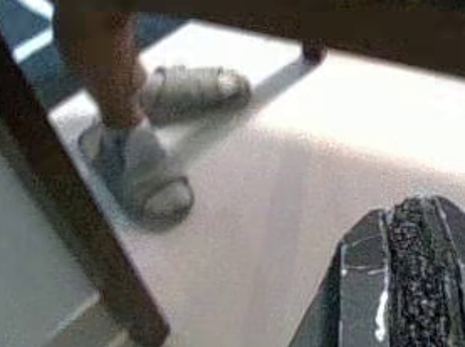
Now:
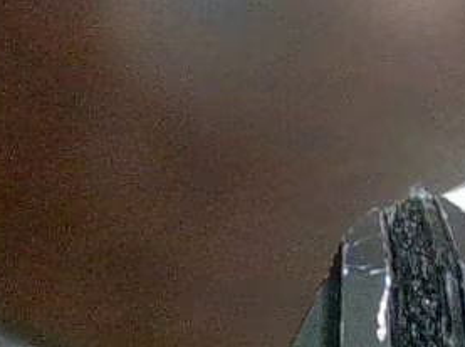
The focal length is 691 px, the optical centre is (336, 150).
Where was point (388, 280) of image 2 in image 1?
on the gripper
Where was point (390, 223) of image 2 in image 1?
on the gripper
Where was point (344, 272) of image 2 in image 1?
on the gripper
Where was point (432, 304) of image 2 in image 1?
on the gripper
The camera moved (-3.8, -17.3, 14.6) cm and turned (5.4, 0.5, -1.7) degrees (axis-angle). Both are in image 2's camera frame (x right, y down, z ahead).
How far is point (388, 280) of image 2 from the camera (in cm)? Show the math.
In image 1: it moves with the camera, so can't triangulate
Estimated depth ≈ 8.3 cm
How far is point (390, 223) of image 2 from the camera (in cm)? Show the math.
In image 1: it moves with the camera, so can't triangulate
Estimated depth ≈ 9.5 cm
